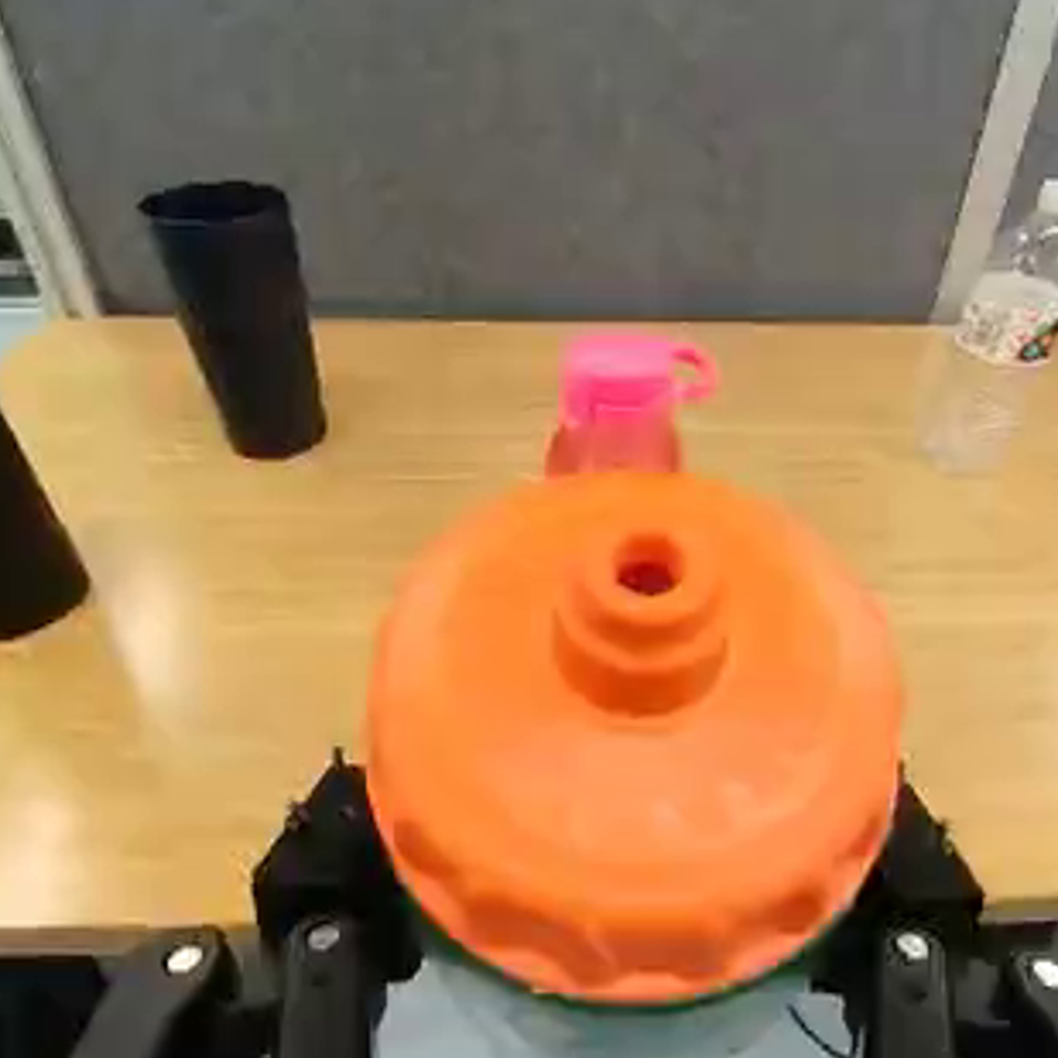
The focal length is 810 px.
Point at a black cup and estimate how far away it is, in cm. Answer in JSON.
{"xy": [224, 237], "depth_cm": 48.1}
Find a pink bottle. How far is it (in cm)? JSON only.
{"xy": [628, 381], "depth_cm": 33.5}
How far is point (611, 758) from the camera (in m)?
0.101
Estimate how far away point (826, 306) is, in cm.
82.3
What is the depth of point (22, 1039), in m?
0.854
